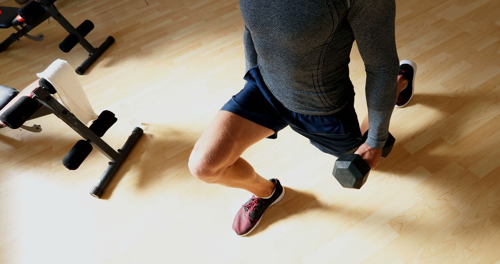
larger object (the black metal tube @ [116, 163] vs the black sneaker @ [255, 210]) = the black metal tube
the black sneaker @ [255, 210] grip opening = 0.09m
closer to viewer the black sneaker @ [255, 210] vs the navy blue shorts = the navy blue shorts
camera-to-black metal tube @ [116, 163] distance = 1.75m
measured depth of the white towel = 1.58m
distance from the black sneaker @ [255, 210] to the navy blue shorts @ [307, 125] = 0.45m
